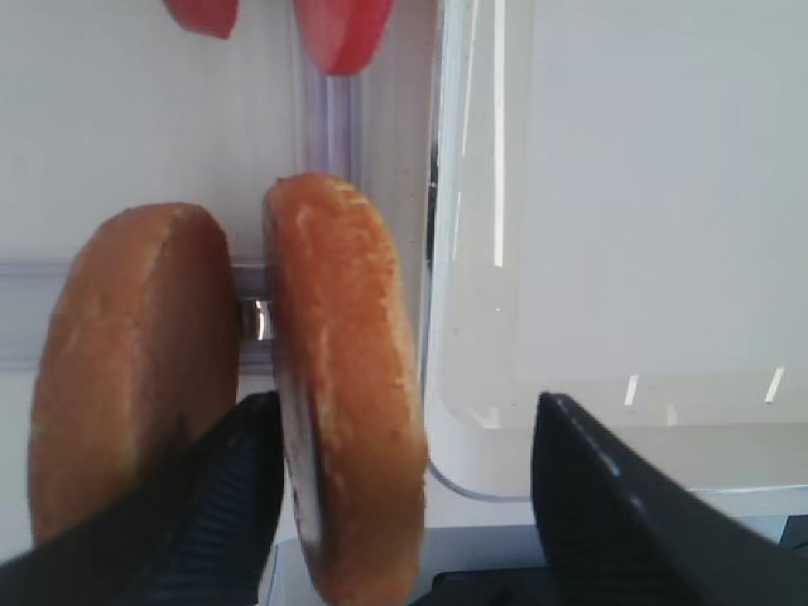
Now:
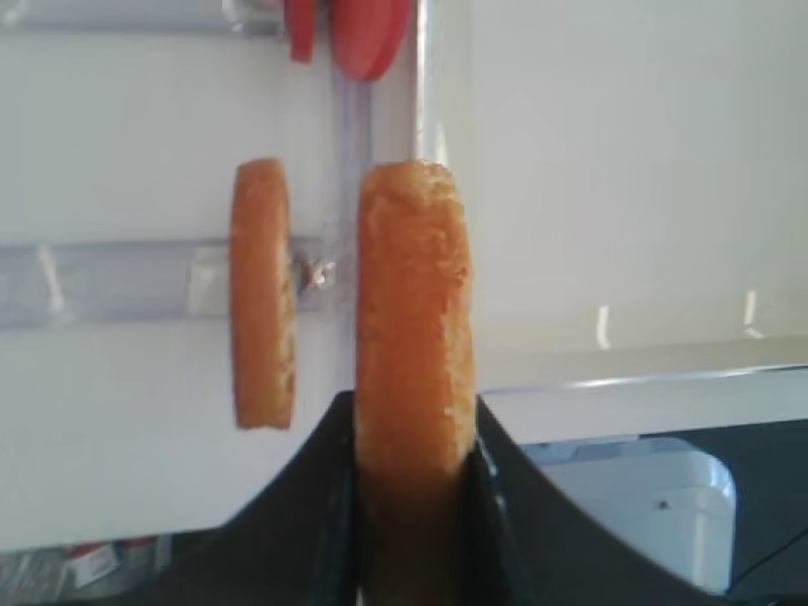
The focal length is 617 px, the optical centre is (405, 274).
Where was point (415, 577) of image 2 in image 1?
moved
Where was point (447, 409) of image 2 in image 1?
moved
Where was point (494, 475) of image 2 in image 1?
on the gripper
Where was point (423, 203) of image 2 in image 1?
moved
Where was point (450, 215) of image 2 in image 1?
moved
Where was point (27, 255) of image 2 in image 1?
out of view
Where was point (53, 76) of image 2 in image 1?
out of view
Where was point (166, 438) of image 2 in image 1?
hidden
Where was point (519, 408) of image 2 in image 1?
hidden
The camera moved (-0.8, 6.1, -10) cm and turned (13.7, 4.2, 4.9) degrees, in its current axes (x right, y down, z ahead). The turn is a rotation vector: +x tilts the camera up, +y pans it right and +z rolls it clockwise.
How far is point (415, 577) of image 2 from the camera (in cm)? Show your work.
Match in image 1: it moved, so can't triangulate
Depth by eye ≈ 8.5 cm
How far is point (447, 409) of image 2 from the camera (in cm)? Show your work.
Match in image 1: it moved, so can't triangulate
Depth by eye ≈ 8.5 cm
